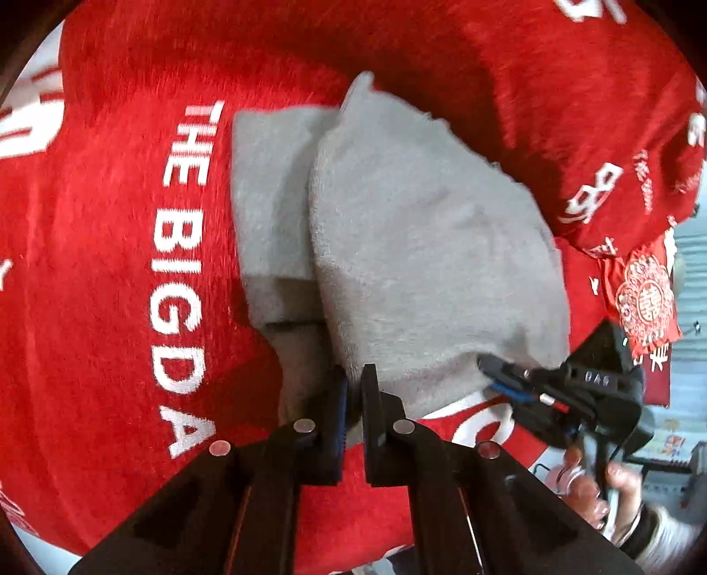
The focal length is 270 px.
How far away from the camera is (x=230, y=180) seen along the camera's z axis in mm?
154

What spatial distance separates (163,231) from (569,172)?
0.471 metres

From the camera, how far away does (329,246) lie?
0.535 feet

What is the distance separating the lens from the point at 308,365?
156 mm

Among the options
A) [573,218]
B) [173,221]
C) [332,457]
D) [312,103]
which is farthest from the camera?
[573,218]

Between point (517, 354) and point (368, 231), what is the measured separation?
204mm

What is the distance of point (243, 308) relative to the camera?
0.501 feet

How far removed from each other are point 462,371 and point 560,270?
0.292 meters

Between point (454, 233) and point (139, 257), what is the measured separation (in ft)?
0.798

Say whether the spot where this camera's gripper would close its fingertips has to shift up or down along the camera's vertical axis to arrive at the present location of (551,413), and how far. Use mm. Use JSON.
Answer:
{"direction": "down", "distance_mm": 85}

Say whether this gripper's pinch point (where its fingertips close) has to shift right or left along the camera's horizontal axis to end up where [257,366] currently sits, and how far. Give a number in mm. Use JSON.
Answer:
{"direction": "left", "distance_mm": 57}

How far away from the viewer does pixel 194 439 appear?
0.126 metres

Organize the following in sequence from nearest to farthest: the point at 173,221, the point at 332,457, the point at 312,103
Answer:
the point at 332,457
the point at 173,221
the point at 312,103

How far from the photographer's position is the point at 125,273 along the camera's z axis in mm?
121

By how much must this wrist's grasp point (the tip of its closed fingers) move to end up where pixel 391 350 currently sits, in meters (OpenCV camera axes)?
(0.024, -0.002, 0.042)

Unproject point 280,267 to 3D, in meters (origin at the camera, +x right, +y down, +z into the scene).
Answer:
(-0.044, -0.019, 0.158)

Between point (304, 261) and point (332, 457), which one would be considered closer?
point (332, 457)

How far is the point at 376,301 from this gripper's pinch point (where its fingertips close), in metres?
0.056

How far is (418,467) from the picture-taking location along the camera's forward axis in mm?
60

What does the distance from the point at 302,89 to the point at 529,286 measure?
322 millimetres

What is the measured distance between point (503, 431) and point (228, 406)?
0.979ft

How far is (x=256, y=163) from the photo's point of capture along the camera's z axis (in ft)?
0.516

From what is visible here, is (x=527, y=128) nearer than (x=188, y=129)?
No

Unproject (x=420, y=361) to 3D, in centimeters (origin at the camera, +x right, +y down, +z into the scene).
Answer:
(4.6, 4.3, 18.5)

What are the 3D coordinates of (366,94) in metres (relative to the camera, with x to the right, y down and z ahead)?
(0.011, -0.183, 0.195)

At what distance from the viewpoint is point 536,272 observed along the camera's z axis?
0.293 metres
